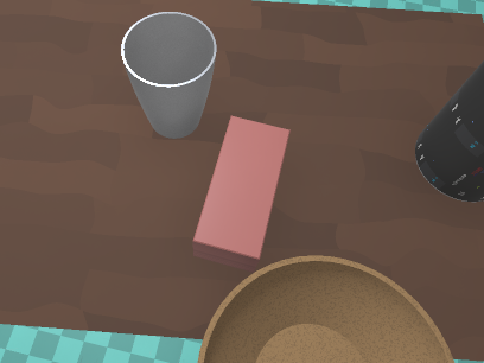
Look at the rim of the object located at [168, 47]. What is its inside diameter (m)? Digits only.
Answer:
0.061
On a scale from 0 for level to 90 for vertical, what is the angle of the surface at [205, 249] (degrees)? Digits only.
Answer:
89
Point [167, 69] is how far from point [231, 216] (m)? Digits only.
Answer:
0.136
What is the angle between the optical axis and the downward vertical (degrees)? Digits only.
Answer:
25
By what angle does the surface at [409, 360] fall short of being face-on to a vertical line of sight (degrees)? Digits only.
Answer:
49
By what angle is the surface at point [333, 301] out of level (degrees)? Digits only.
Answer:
45
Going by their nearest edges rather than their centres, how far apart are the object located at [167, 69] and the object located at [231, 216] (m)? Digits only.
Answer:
0.022
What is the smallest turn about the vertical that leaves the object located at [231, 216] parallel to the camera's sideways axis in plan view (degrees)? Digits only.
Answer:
76
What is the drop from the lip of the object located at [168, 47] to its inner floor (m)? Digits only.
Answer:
0.082
